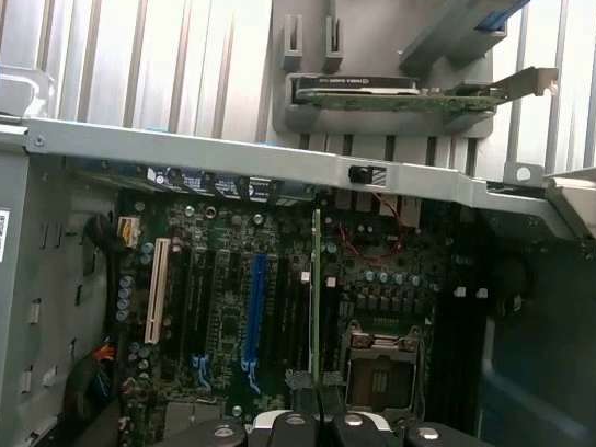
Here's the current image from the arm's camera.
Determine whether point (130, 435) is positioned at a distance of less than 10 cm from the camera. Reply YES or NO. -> NO
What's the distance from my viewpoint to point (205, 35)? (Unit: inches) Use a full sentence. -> Seen from the camera, point (205, 35) lies at a depth of 15.2 in.
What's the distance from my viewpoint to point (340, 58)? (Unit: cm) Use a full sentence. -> In camera coordinates, point (340, 58) has a depth of 37.2 cm.
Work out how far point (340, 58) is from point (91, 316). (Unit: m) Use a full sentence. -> A string stretched from point (340, 58) to point (91, 316) would measure 0.293 m.
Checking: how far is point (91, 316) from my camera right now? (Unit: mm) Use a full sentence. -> Point (91, 316) appears at a camera distance of 327 mm.
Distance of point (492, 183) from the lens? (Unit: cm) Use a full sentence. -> Along the camera's viewing axis, point (492, 183) is 25.2 cm out.
